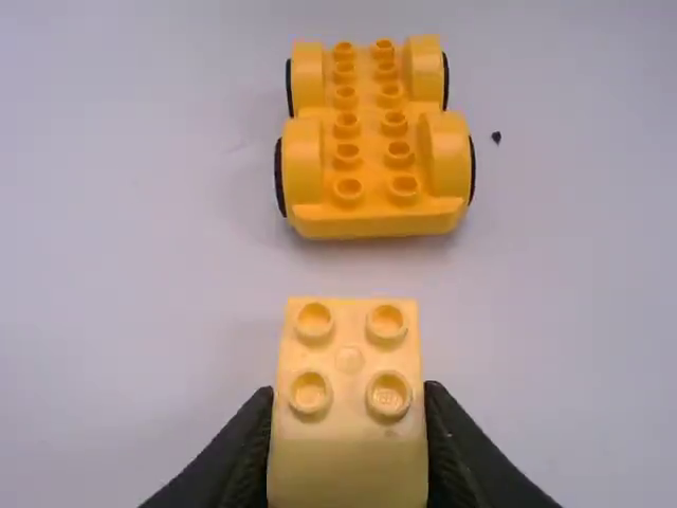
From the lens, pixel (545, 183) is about 154 millimetres away.
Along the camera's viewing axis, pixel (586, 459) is 100 millimetres out.
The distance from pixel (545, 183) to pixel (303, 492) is 133 millimetres.
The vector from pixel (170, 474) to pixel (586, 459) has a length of 102 millimetres.
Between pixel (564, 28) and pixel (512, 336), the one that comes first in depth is pixel (512, 336).
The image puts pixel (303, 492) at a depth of 79 millimetres.
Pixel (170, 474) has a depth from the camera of 101 millimetres.
